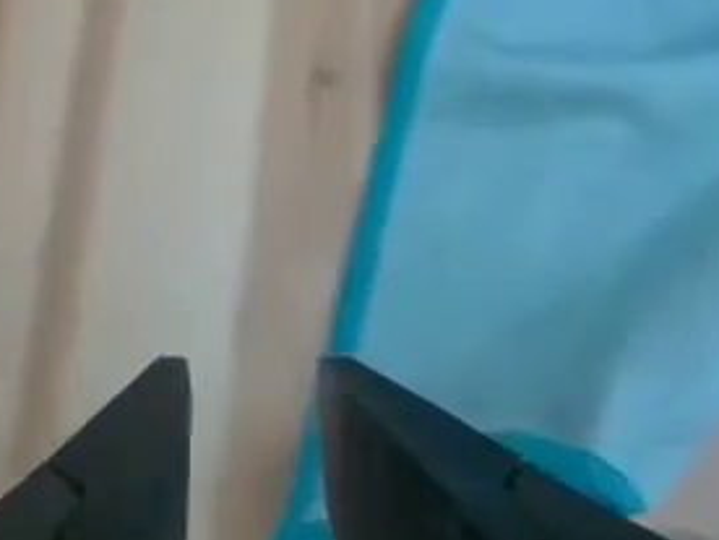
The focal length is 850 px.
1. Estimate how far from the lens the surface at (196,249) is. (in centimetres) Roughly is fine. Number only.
18
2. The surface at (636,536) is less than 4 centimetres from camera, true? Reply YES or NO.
NO
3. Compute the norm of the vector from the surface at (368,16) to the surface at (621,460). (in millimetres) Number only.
118
